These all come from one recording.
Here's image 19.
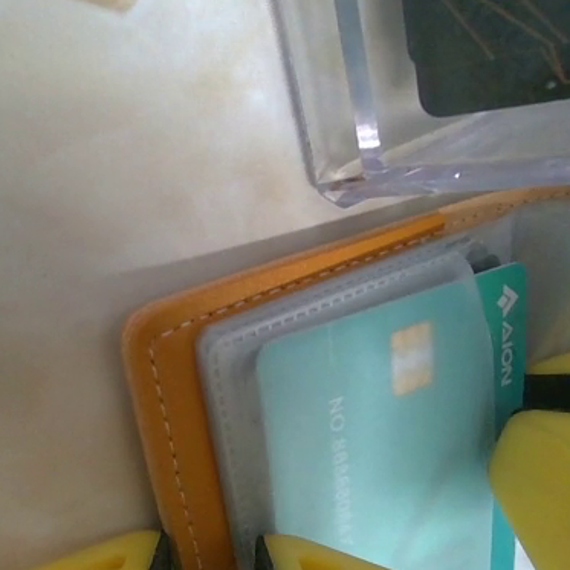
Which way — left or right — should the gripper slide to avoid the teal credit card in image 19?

Left

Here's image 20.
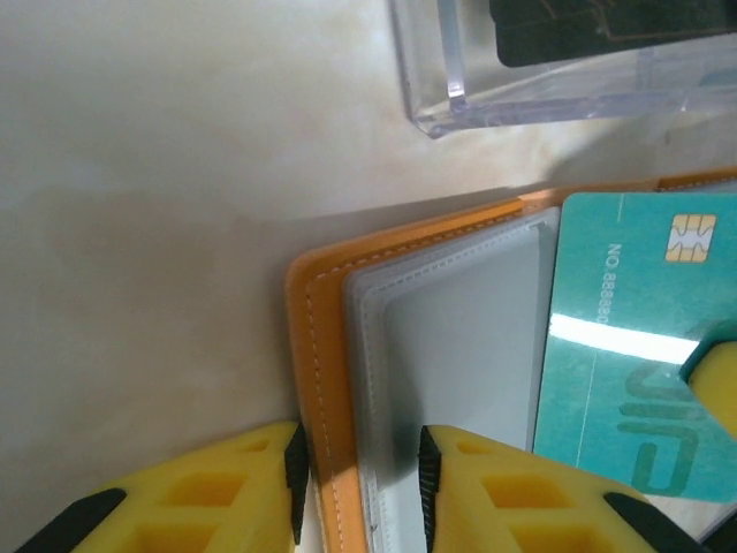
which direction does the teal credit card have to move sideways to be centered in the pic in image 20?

Left

